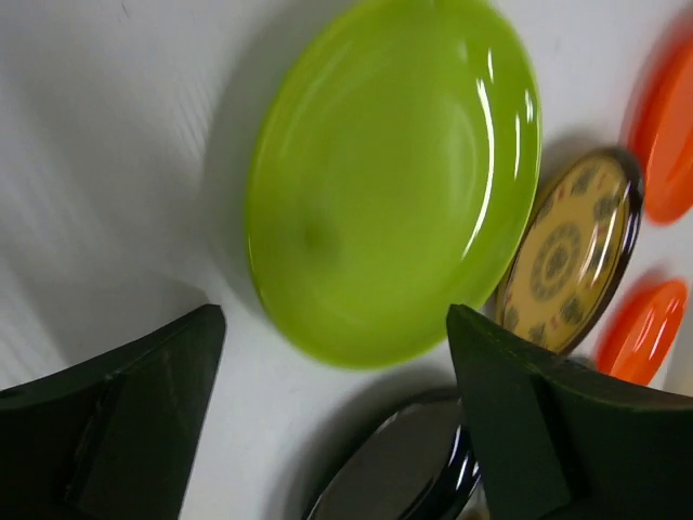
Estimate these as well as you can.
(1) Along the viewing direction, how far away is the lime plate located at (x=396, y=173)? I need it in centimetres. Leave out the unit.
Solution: 17.7
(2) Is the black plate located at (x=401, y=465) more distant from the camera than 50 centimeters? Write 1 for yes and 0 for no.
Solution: 0
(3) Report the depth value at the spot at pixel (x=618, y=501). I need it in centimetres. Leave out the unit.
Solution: 6.1
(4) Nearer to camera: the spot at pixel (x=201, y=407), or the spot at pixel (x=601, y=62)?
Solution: spot at pixel (x=201, y=407)
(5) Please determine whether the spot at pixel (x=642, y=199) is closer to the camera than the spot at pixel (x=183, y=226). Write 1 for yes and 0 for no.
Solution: 0
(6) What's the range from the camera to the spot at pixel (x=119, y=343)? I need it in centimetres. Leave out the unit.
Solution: 13.6
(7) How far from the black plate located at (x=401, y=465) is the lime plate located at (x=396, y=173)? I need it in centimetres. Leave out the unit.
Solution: 17.6
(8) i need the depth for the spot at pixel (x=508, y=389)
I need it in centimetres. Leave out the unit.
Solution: 9.4
